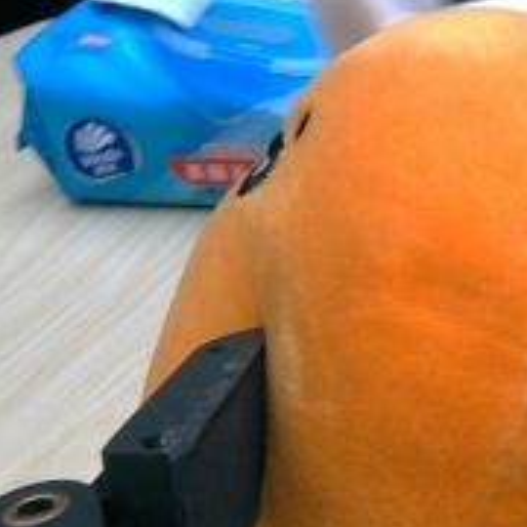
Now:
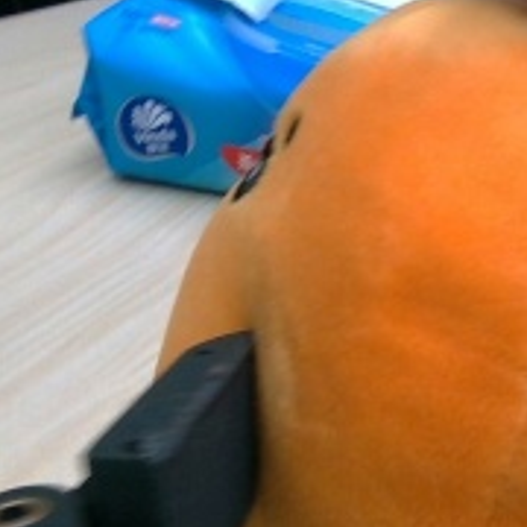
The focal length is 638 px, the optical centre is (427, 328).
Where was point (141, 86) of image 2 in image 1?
[80, 109]
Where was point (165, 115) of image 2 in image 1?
[107, 135]
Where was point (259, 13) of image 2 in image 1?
[187, 19]
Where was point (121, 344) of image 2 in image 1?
[88, 369]
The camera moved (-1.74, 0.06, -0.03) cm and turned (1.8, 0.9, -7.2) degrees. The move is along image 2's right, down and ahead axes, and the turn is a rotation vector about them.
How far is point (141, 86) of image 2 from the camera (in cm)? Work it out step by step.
Same point in image 1: (80, 109)
Lens distortion: small
With the camera's turn undone = (80, 109) rotated by (-1.8, -0.9, 7.2) degrees = (100, 87)
Shift in x = 100 - 141 = -41 px
Pixels from centre = 100 - 427 = -327 px
Depth = (focal length · move right - pixels from centre · move ahead) / shift = (638 · (-1.74) - (-327) · (-0.03)) / (-41) = (-1110.12 - 9.81) / (-41) = -1119.93 / (-41) = 27.3 cm
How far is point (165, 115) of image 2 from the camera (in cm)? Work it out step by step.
Same point in image 1: (107, 135)
Lens distortion: small
With the camera's turn undone = (107, 135) rotated by (-1.8, -0.9, 7.2) degrees = (123, 116)
Shift in x = 123 - 165 = -42 px
Pixels from centre = 123 - 427 = -304 px
Depth = (focal length · move right - pixels from centre · move ahead) / shift = (638 · (-1.74) - (-304) · (-0.03)) / (-42) = (-1110.12 - 9.12) / (-42) = -1119.24 / (-42) = 26.6 cm
